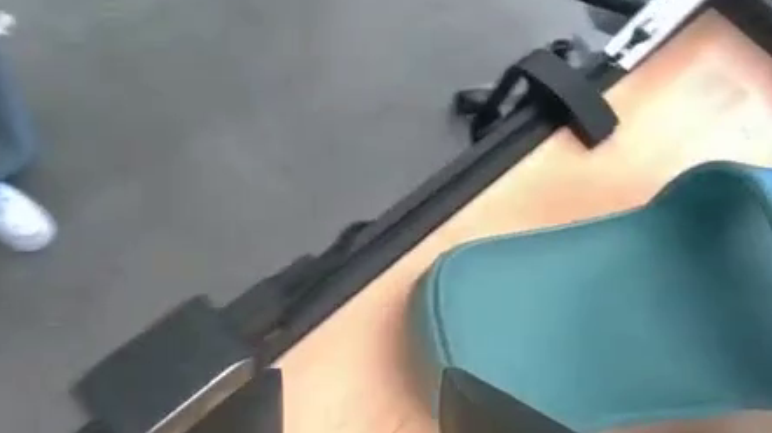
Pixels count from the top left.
hand lateral shift for the dark green slide located at (652, 313)	right: 13.1 cm
the dark green slide located at (652, 313) depth along approach from fingertips	12.3 cm
